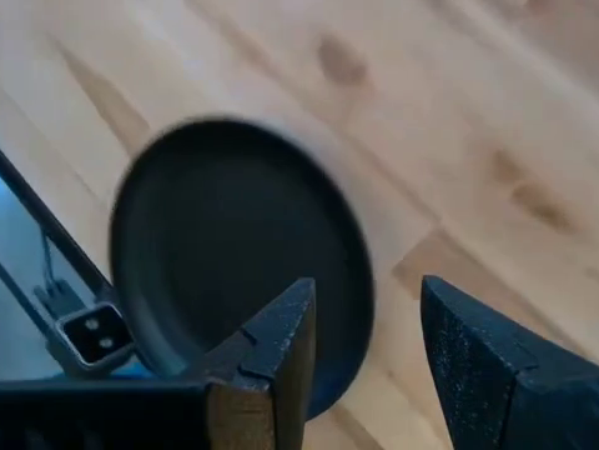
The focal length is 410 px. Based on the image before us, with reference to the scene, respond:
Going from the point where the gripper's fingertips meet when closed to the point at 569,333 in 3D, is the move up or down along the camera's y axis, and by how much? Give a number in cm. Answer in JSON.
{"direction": "down", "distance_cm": 3.6}

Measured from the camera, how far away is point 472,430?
72mm

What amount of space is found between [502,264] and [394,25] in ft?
0.455

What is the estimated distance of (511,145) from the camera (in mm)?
194

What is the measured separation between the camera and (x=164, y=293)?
309mm

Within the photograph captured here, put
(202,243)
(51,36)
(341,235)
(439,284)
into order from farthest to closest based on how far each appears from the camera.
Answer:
(51,36)
(202,243)
(341,235)
(439,284)

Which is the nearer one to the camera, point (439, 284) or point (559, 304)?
point (439, 284)

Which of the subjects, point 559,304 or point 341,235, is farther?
point 341,235

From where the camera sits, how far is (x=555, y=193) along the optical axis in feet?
0.616

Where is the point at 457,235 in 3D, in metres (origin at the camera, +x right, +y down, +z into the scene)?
(0.086, 0.006, 0.213)

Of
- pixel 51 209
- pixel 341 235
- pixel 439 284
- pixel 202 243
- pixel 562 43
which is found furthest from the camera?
pixel 51 209

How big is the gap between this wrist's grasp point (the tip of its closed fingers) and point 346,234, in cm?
13.1

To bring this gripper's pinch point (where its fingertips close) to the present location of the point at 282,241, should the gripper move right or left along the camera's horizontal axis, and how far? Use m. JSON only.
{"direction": "left", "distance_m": 0.029}

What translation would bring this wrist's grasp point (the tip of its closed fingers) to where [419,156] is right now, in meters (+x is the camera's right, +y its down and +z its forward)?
(0.047, -0.056, 0.108)

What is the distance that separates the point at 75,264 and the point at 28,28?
0.200 m

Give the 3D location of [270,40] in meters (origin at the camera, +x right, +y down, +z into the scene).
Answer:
(-0.017, -0.112, 0.248)

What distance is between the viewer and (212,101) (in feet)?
0.900

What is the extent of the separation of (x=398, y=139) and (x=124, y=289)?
0.736 ft

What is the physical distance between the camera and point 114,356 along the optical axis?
0.991 feet

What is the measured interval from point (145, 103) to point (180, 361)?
19.0 centimetres

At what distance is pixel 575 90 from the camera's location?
178 mm

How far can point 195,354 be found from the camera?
0.305 meters

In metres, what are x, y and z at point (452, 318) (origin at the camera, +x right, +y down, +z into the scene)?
(0.030, 0.018, 0.078)

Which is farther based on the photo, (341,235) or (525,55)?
(341,235)

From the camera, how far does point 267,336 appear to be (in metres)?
0.071

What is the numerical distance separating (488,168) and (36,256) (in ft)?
1.314

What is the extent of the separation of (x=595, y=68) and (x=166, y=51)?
0.844 ft
